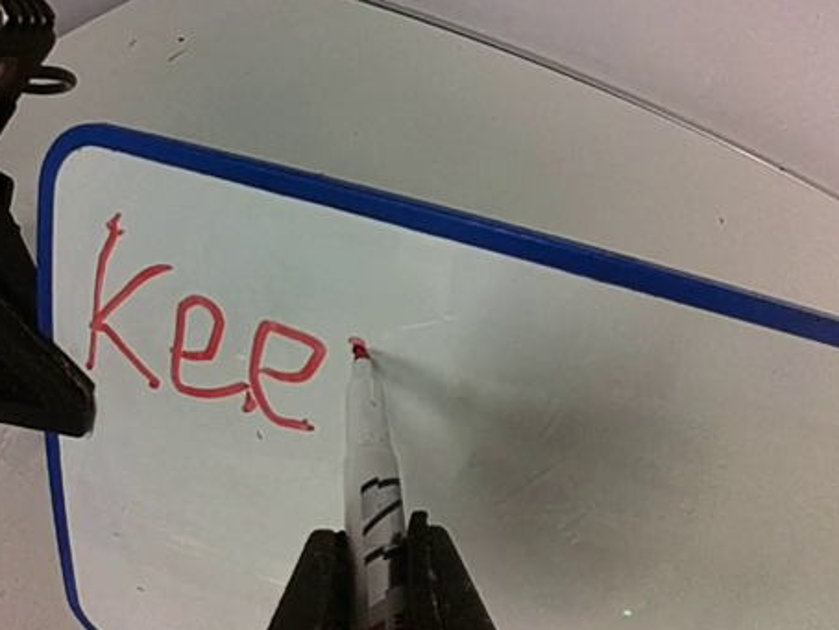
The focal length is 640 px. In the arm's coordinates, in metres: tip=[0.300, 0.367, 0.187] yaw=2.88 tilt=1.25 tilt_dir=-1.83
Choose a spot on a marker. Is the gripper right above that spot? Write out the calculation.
Marker: at (374, 516)
Where the gripper would land: (389, 555)
Error right in the image ≈ -0.003 m
Error up in the image ≈ 0.007 m
Image right, in the arm's axes = (cos(yaw), sin(yaw)) = (cos(2.88), sin(2.88)) = (-0.966, 0.259)
Image up, in the arm's axes = (-sin(yaw), cos(yaw)) = (-0.259, -0.966)
Move = error right × image right + error up × image up = -0.003 × (-0.966, 0.259) + 0.007 × (-0.259, -0.966) = (0.001, -0.008) m
Target = tip + move = (0.300, 0.367) + (0.001, -0.008) = (0.301, 0.359) m
Distance to move = √(0.001² + (-0.008)²) = 0.008 m
Lined up (within 0.02 m)? 0.008 < 0.02, so yes
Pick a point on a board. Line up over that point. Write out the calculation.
Board: at (686, 473)
Where the gripper would land: (389, 555)
Error right in the image ≈ 0.070 m
Error up in the image ≈ 0.022 m
Image right, in the arm's axes = (cos(yaw), sin(yaw)) = (cos(2.88), sin(2.88)) = (-0.966, 0.259)
Image up, in the arm's axes = (-sin(yaw), cos(yaw)) = (-0.259, -0.966)
Move = error right × image right + error up × image up = 0.070 × (-0.966, 0.259) + 0.022 × (-0.259, -0.966) = (-0.073, -0.003) m
Target = tip + move = (0.300, 0.367) + (-0.073, -0.003) = (0.227, 0.364) m
Distance to move = √((-0.073)² + (-0.003)²) = 0.073 m
Lined up to begin with (within 0.02 m)? 0.073 ≥ 0.02, so no
